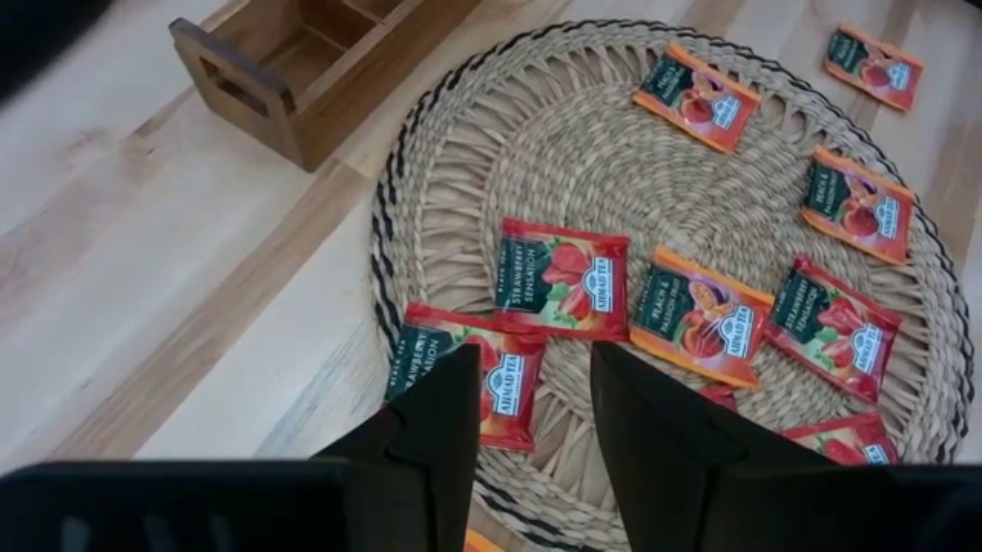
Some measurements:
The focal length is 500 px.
Sideways bump of the orange sachet located at (686, 91) with the gripper: trailing edge is left or right, camera view? Left.
If this image were displayed normally, would the orange sachet located at (686, 91) show up on the right or left half? Right.
In pixel coordinates where y counts downward from the top row, which of the orange sachet located at (686, 91) or the dark label located at (803, 301) has the smaller y value? The orange sachet.
A crop window starts centred on the image; to move it farther from the red sachet located at (830, 327), should it slide right or left? Left.
If the dark label located at (803, 301) were pushed sideways toward the image's nearest edge, would it go left or right? Right.
